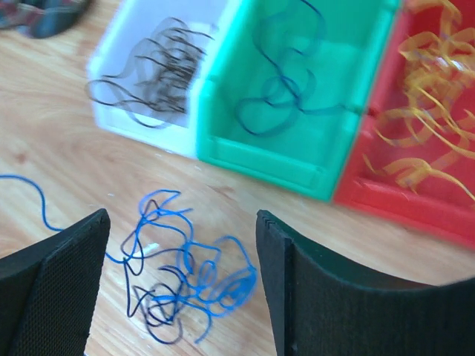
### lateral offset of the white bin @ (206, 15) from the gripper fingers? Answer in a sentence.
That's 1.7 cm to the right.

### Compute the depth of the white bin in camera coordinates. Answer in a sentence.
It's roughly 35.6 cm from the lens.

